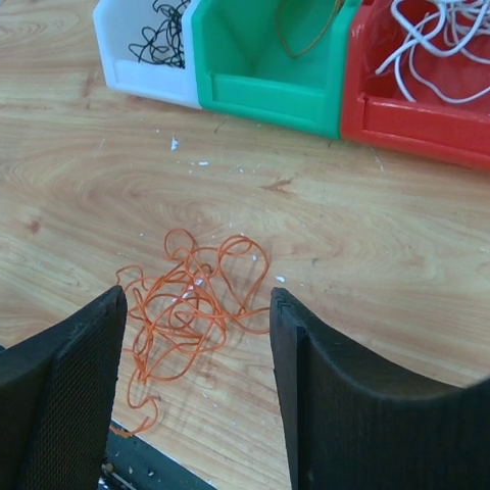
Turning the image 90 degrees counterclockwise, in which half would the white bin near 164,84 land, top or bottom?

Bottom

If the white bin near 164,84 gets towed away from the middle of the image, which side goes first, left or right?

Left

